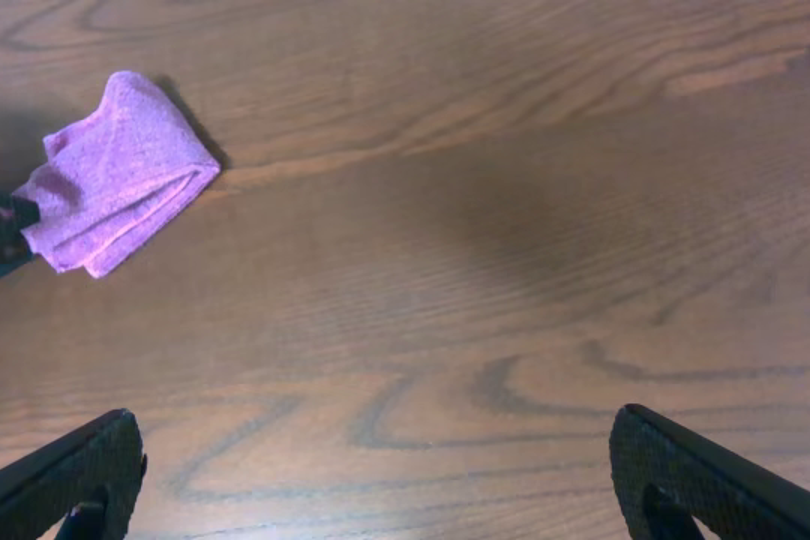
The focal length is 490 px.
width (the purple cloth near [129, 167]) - 165 millimetres
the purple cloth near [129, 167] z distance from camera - 397 millimetres
